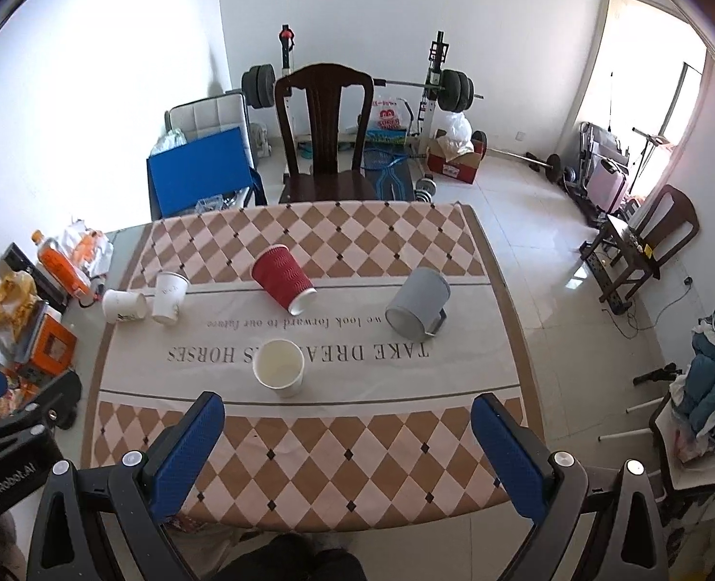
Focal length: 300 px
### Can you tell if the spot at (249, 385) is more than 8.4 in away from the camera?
Yes

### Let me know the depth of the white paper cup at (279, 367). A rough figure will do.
18 in

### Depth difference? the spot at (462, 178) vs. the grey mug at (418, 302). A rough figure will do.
63 in

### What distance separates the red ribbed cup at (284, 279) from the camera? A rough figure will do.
20 in

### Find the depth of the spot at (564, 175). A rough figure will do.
87 in

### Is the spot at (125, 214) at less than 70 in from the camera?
Yes

